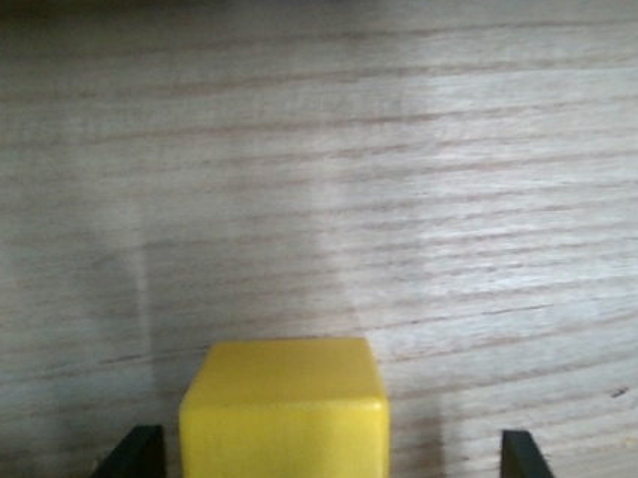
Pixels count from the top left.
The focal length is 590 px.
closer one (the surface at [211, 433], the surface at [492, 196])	The surface at [211, 433].
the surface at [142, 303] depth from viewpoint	0.183 m.
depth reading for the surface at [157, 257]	0.181 m.
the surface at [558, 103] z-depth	0.178 m.
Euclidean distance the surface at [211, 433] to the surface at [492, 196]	0.109 m.
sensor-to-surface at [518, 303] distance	0.186 m.
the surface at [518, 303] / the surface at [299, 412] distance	0.090 m.
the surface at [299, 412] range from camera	0.132 m.
